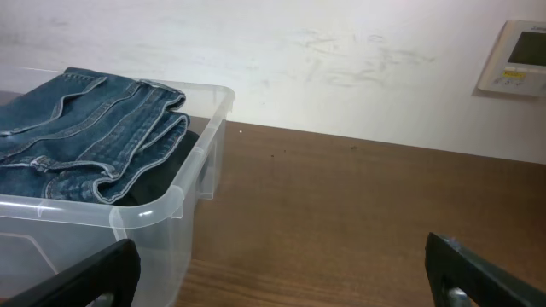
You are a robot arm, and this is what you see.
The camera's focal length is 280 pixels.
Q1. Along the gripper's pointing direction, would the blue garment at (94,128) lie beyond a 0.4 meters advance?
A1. no

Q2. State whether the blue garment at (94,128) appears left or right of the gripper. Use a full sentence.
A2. For alignment with the blue garment at (94,128), the direction of travel is left.

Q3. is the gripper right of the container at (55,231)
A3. yes

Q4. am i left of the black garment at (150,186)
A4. no

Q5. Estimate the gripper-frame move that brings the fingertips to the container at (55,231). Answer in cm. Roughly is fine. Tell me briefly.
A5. It's 14 centimeters left, 5 centimeters down and 7 centimeters forward.

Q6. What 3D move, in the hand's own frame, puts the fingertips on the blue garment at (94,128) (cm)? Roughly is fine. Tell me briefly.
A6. Shift 18 centimeters left, 2 centimeters down and 19 centimeters forward.

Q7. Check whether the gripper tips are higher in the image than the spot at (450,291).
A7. Yes.

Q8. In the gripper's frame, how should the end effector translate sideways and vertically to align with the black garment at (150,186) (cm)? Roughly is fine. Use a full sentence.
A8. It's 11 centimeters left and 6 centimeters down in the gripper's frame.

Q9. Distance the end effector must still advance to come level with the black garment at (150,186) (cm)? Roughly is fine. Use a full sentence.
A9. Projected onto the approach axis, the distance from the fingertips to the black garment at (150,186) comes to 15 centimeters.

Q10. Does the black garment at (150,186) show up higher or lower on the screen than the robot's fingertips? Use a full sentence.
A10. In the picture, the black garment at (150,186) appears higher than the robot's fingertips.

